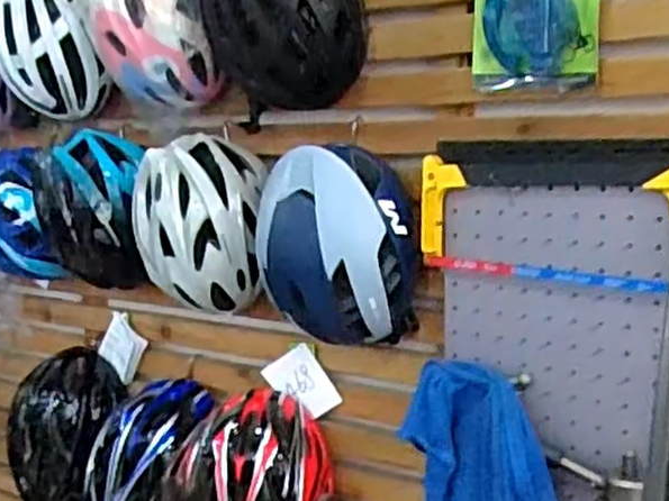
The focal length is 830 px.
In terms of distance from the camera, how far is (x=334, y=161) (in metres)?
1.016

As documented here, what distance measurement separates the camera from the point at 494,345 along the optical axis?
1.013 metres

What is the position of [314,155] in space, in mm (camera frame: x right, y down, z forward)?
(-25, -118, 1033)

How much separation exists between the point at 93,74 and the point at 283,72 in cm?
44.8

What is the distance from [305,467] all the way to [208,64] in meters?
0.582

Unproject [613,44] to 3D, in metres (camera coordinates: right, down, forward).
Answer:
(0.307, -0.227, 0.906)

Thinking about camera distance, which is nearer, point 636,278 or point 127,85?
point 636,278

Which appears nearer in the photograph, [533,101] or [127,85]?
[533,101]

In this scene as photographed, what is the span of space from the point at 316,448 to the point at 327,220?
14.00 inches

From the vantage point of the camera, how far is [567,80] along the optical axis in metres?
0.936

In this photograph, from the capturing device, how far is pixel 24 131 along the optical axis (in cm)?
159.1

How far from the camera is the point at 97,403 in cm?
142.1

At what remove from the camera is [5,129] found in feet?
5.175

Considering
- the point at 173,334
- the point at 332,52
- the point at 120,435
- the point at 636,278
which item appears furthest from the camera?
the point at 173,334

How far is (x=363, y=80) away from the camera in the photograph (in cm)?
110.9

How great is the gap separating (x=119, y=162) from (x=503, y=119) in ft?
1.966

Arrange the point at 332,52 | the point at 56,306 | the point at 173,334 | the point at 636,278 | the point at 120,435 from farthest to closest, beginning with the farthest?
the point at 56,306 → the point at 173,334 → the point at 120,435 → the point at 332,52 → the point at 636,278

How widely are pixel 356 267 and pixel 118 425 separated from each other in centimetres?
53.4

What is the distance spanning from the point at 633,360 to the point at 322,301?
1.214 feet

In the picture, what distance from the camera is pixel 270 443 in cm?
113.4

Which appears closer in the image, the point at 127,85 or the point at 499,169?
the point at 499,169

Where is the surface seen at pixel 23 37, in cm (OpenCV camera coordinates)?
(-48.9, -33.5, 132.4)

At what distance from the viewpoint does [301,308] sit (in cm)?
103.4
